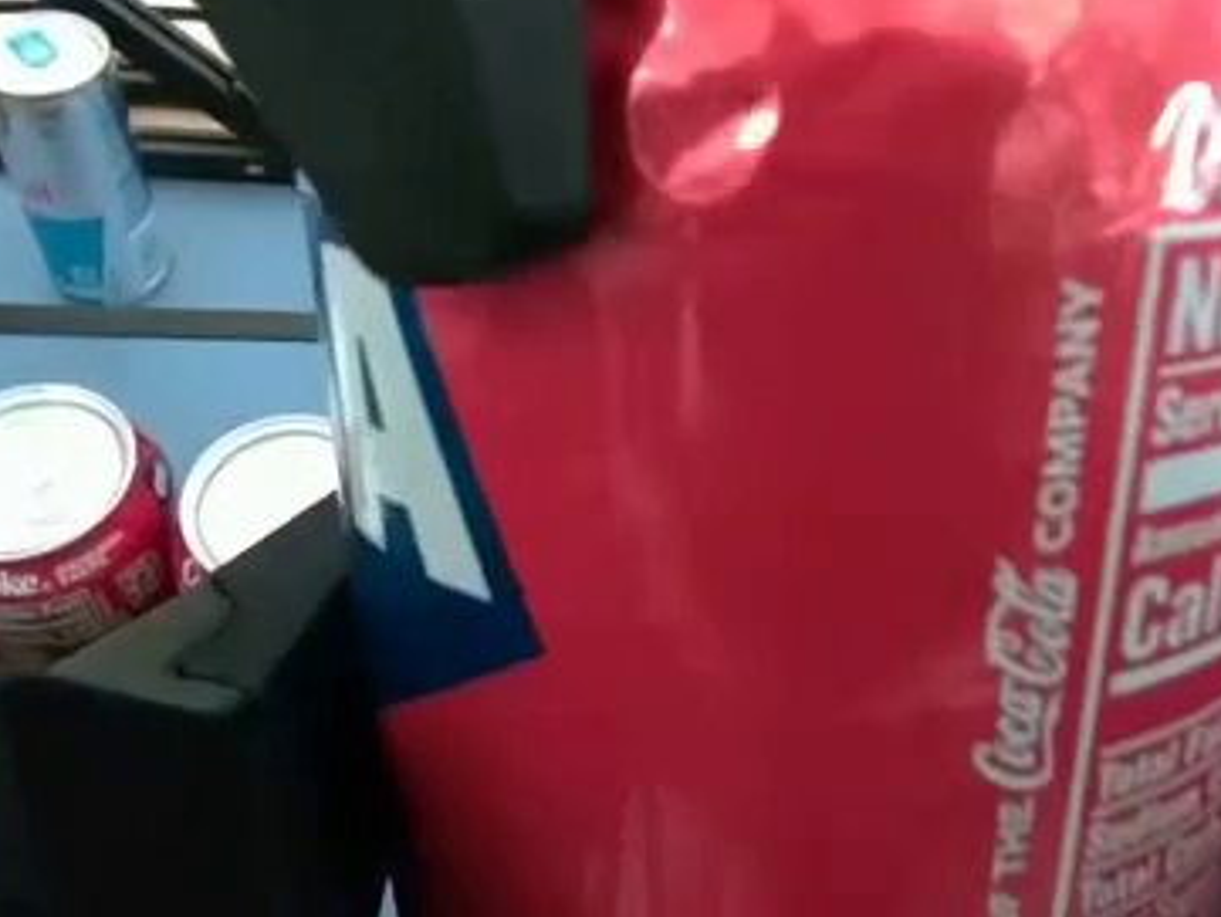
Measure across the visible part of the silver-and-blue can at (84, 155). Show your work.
Real span ≈ 5.0 cm
Edge pixels: (16, 181), (130, 139)
Span in the image = √((130 − 16)² + (181 − 139)²) = 121 px
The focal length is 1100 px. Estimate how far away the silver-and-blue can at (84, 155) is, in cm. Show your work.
Depth = focal length × real span / span in the image = 1100 × 5.0 / 121 = 45.5 cm
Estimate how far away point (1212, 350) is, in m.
0.060
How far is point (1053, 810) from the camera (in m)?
0.064
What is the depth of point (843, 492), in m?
0.059
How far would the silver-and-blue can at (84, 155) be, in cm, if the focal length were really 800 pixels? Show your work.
Depth = focal length × real span / span in the image = 800 × 5.0 / 121 = 33.1 cm
